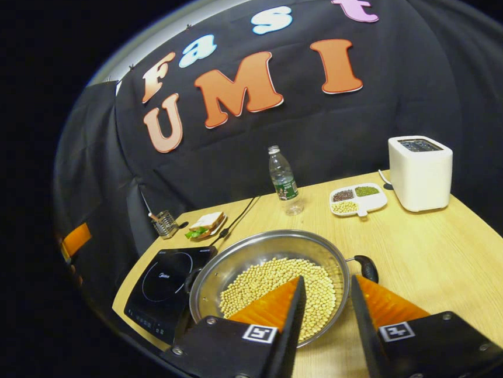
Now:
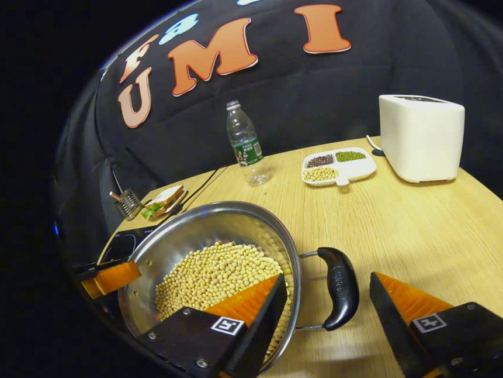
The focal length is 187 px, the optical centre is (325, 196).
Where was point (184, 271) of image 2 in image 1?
[247, 280]
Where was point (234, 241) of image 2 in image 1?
[288, 257]
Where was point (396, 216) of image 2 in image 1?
[401, 237]
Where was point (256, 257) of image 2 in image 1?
[306, 267]
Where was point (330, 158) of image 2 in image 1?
[351, 193]
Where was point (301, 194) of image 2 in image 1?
[331, 222]
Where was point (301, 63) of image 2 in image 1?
[321, 103]
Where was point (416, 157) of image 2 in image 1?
[416, 192]
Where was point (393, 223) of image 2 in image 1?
[399, 242]
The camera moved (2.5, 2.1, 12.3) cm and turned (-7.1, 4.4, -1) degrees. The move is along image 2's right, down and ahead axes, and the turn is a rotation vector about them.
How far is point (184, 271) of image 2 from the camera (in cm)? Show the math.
Match in image 1: (247, 280)
Lens distortion: too large to triangulate
Estimated depth ~ 19.6 cm
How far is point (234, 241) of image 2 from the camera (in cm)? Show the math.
Match in image 1: (288, 257)
Lens distortion: too large to triangulate
Estimated depth ~ 23.6 cm
